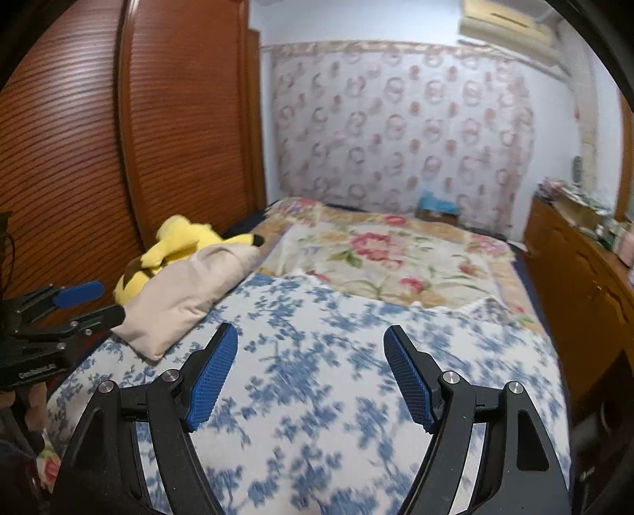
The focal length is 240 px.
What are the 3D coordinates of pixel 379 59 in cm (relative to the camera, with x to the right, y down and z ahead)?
(55.1, -160.9, 137.3)

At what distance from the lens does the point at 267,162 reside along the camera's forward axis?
87.09 inches

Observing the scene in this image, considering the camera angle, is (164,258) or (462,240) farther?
(462,240)

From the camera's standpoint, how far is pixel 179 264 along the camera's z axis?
419 millimetres

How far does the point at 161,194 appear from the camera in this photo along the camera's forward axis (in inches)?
31.62

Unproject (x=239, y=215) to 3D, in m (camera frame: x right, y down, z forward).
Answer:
(-0.387, -0.259, 1.295)

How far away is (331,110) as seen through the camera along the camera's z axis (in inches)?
69.21

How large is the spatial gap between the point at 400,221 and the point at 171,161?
118.4 cm

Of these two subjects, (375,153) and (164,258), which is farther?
(375,153)

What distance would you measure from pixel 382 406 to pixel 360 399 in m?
0.026

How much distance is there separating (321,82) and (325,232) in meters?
1.425

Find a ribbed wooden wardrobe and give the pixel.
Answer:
[79, 138]

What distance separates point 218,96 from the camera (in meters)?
0.903

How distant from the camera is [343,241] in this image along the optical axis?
3.737 feet

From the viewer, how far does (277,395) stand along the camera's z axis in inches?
9.41

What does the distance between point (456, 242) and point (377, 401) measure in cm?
115.3

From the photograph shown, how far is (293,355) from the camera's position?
288 millimetres

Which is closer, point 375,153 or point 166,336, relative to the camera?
point 166,336
